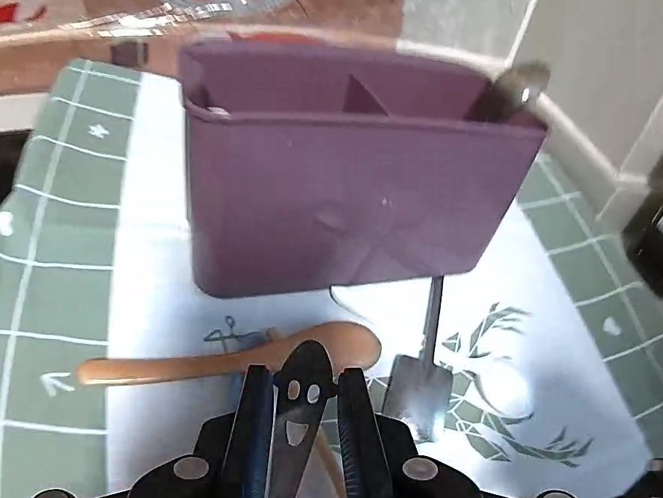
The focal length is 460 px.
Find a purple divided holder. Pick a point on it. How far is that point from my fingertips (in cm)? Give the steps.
Where the fingertips would meet: pixel (301, 377), depth ≈ 13.1 cm
Purple divided holder: pixel (346, 194), depth ≈ 20.7 cm
Forward = object depth − fingertip depth = 20.7 − 13.1 = 7.6 cm
Right of the fingertips ≈ 2.0 cm
Down from the fingertips ≈ -6.3 cm
Straight-line distance = √(forward² + right² + down²) = √(7.6² + 2.0² + (-6.3)²) = 10.1 cm
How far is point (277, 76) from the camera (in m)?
0.230
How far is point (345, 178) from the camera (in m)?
0.200
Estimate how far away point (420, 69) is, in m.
0.247
